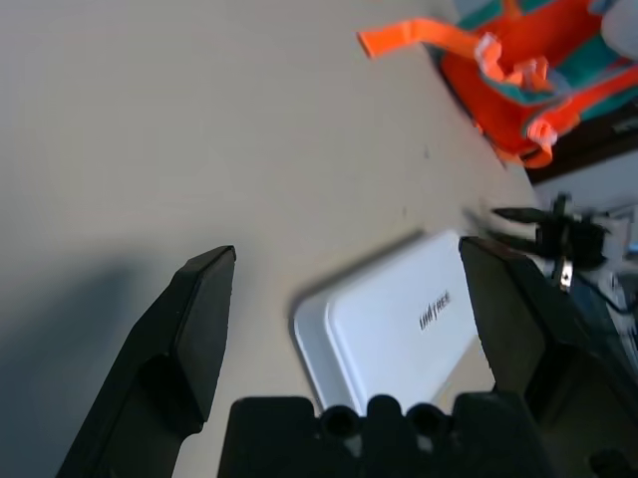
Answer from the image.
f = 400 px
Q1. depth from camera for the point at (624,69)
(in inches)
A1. 17.7 inches.

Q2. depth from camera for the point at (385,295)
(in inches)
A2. 9.7 inches.

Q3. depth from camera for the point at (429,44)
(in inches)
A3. 22.0 inches.

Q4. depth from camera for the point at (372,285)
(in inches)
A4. 9.5 inches.

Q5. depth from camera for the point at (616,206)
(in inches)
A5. 77.6 inches.

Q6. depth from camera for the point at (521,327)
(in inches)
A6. 3.5 inches.

